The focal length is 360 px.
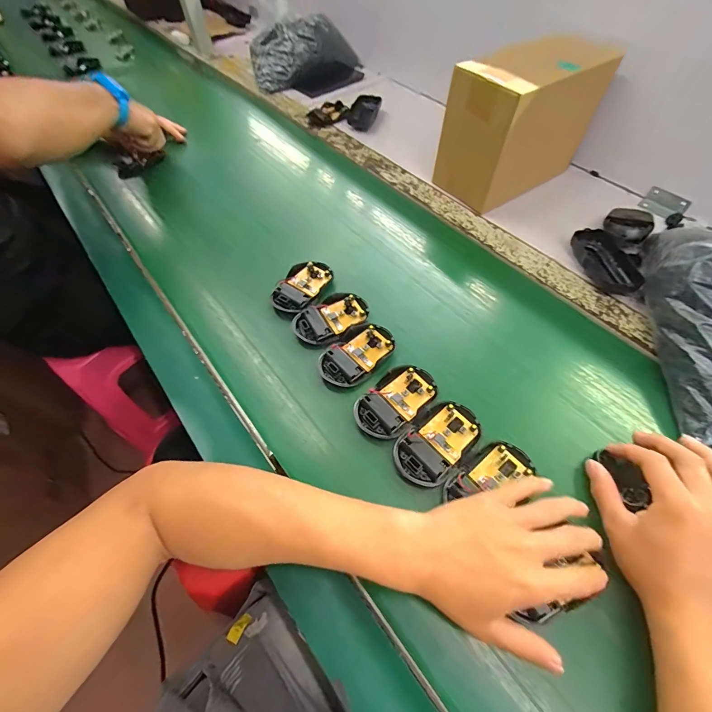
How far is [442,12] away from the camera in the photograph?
0.883 m

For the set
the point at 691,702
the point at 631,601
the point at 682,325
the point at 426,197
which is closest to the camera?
the point at 691,702

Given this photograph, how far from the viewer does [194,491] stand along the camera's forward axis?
0.280 m

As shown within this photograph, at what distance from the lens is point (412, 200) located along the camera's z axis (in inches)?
23.50

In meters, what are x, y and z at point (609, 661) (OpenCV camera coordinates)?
(0.189, 0.228, 0.267)

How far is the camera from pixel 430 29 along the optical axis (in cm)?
90.5

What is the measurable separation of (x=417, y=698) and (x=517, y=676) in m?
0.076

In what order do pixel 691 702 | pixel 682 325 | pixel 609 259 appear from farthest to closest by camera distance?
pixel 609 259, pixel 682 325, pixel 691 702

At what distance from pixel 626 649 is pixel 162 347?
1.723 feet

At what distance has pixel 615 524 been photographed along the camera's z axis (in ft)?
0.959

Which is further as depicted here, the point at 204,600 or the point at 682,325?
the point at 204,600

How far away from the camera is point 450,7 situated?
0.877 meters

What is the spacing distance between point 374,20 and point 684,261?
0.926 metres

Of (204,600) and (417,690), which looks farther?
(204,600)

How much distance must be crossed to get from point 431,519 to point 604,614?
158mm

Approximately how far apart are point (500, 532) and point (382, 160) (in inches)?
24.89

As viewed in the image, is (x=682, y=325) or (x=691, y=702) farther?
(x=682, y=325)

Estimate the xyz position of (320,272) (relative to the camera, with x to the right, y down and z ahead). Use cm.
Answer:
(-4.8, -11.5, 49.0)

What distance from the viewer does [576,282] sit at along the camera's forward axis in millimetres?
474

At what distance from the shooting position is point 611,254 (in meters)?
0.492

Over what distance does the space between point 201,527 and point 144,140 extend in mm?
671

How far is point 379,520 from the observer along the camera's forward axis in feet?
0.890

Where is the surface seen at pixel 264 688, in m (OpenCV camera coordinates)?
(-0.103, 0.377, 0.405)
